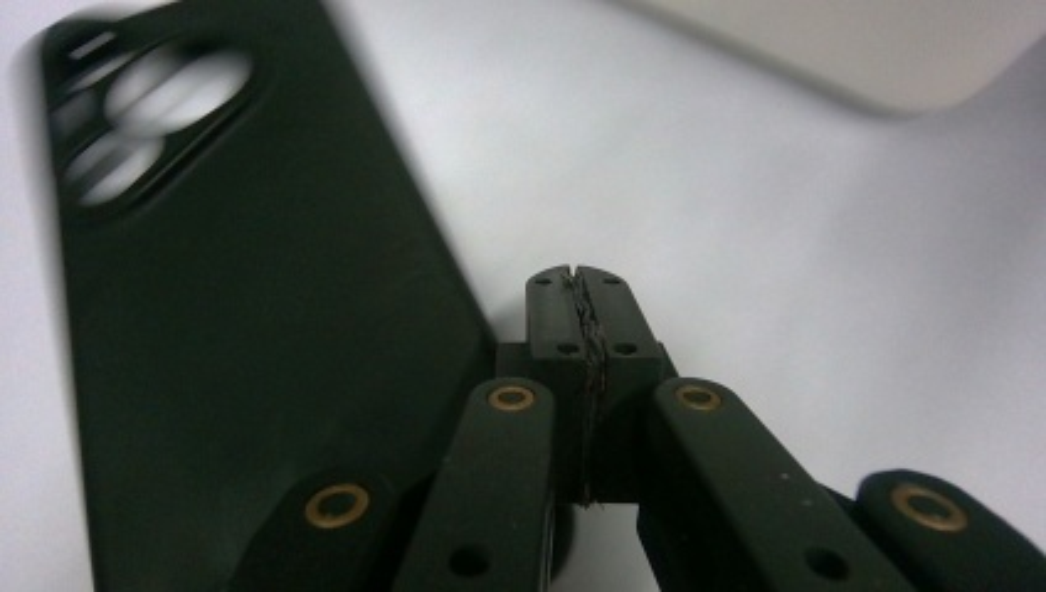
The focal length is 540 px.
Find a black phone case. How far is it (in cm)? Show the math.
Location: (282, 341)
Edges: (68, 309), (456, 269)
Span in the image = √((456 − 68)² + (309 − 269)²) = 390 px
Actual span ≈ 7.5 cm
Distance from the camera = focal length × actual span ÷ span in the image = 540 × 7.5 ÷ 390 = 10.4 cm
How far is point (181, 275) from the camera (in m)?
0.106
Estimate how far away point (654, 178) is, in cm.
13.0
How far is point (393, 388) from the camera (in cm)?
9.6
